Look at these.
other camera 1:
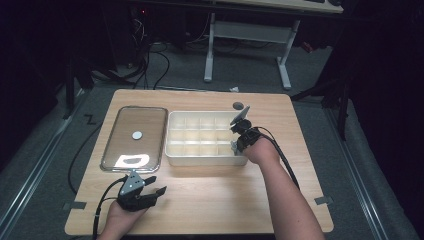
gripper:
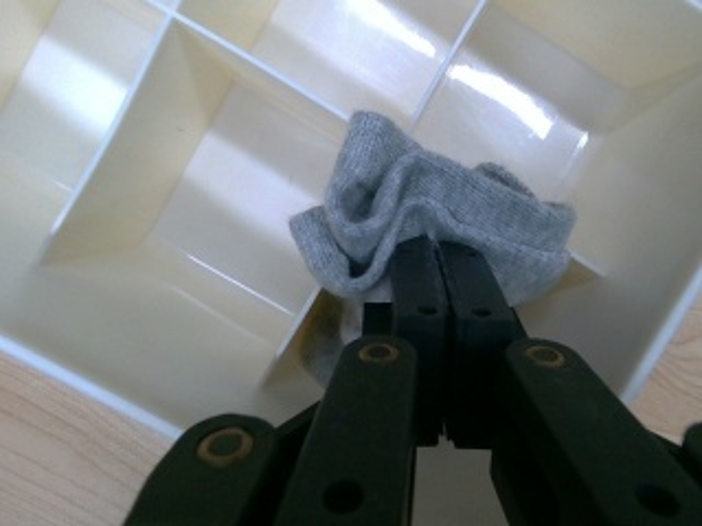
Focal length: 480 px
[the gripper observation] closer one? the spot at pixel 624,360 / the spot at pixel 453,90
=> The spot at pixel 624,360 is in front.
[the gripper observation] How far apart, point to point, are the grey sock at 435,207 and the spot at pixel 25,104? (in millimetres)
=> It's about 140 millimeters.
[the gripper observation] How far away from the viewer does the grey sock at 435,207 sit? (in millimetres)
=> Roughly 96 millimeters from the viewpoint.
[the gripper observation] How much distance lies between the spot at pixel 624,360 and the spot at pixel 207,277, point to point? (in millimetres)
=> Looks like 122 millimeters.
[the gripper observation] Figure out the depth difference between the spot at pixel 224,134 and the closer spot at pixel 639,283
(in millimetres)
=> Close to 62 millimeters.
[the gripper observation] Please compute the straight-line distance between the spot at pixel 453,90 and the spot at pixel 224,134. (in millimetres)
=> Around 75 millimeters.
